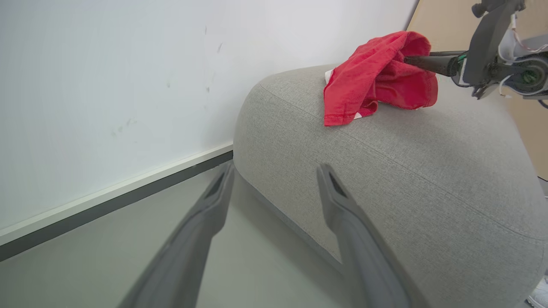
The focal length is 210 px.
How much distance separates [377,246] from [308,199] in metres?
0.309

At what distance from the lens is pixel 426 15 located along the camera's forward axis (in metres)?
0.986

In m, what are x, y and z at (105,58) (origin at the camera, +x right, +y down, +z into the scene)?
(-0.275, -0.167, 0.320)

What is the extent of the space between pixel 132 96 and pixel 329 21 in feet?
2.108

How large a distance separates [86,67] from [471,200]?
583 mm

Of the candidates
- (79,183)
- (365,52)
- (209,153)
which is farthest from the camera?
(209,153)

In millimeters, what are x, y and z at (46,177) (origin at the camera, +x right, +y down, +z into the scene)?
(-401, 27, 338)

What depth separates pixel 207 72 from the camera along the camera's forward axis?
46.7 centimetres

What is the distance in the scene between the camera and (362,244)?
0.071 meters

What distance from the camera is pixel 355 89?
12.03 inches

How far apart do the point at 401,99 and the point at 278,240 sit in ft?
1.292

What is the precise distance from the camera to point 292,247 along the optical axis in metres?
0.496

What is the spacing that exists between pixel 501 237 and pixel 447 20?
3.809ft

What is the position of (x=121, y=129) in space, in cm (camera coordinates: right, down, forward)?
(-30.1, -6.4, 39.6)

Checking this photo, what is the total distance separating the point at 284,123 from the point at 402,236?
252 mm

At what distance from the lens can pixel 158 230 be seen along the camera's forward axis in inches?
17.97

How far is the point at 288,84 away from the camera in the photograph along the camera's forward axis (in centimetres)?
39.7

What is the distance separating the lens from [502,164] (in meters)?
0.288

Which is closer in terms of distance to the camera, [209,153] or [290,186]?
[290,186]

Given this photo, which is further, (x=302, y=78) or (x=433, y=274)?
(x=302, y=78)

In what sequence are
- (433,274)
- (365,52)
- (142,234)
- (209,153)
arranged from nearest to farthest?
(433,274) < (365,52) < (142,234) < (209,153)

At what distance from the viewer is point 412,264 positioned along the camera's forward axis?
28.5 cm

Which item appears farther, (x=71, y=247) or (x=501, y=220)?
(x=71, y=247)
